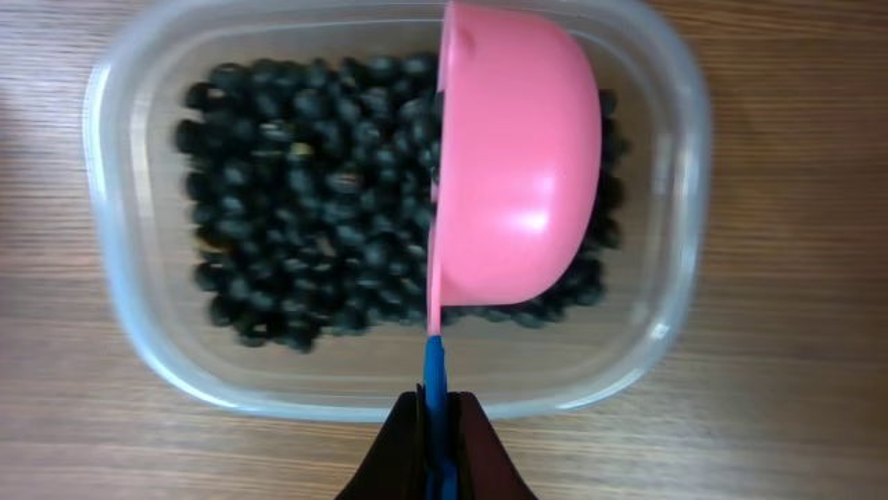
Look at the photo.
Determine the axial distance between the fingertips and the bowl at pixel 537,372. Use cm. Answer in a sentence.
Looking down the gripper's axis, the fingertips are behind the bowl at pixel 537,372 by 9.5cm.
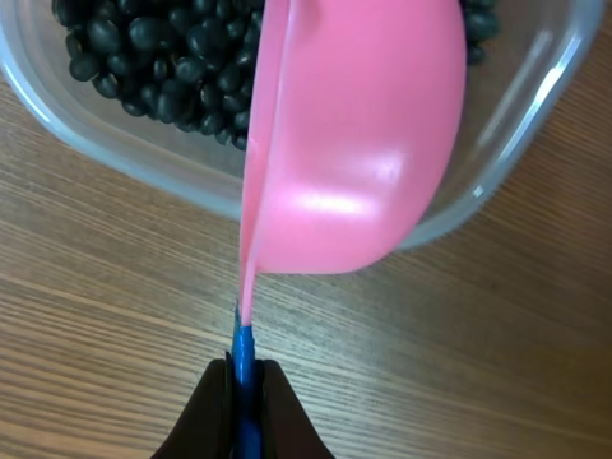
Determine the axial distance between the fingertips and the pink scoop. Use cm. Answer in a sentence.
Looking down the gripper's axis, the fingertips are behind the pink scoop by 1.2cm.
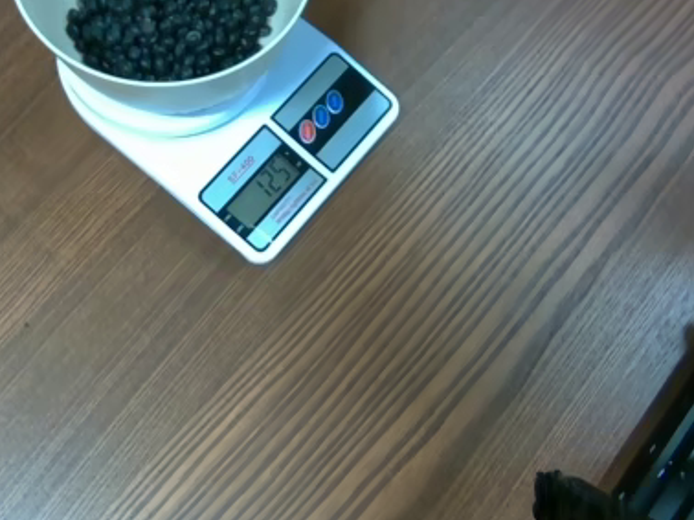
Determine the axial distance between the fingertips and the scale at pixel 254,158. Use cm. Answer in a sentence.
Looking down the gripper's axis, the fingertips are behind the scale by 31.3cm.
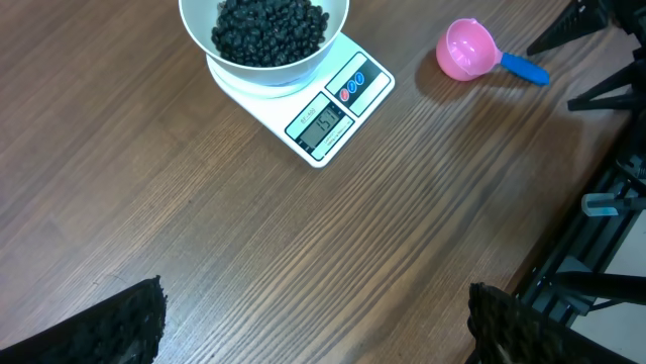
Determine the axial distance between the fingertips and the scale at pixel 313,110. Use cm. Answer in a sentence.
Looking down the gripper's axis, the fingertips are behind the scale by 31.1cm.
